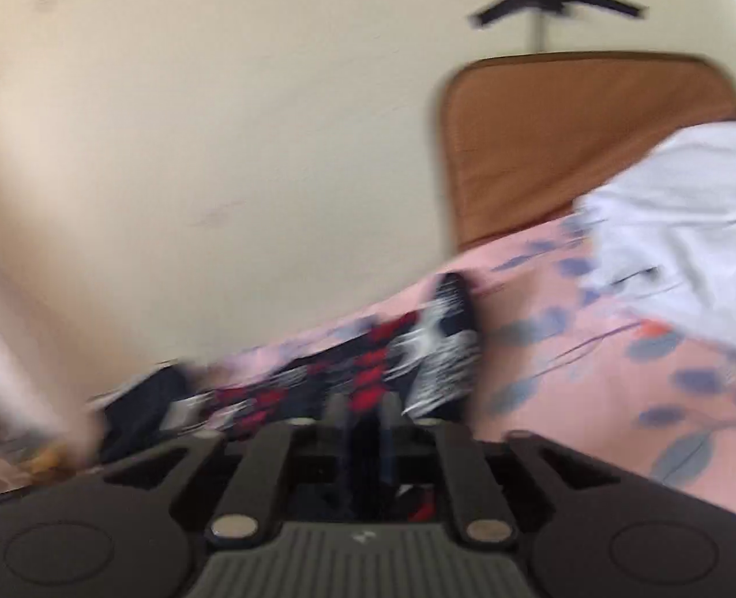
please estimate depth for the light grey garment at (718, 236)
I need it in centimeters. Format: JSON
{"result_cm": 20.4}
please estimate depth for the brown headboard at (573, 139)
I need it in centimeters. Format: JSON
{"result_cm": 35.9}
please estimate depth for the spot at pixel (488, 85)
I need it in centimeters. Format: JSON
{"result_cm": 35.9}
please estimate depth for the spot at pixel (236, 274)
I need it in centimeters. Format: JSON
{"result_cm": 55.3}
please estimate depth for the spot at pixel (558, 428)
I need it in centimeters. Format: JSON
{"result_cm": 22.0}
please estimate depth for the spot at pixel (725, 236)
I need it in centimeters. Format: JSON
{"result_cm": 20.0}
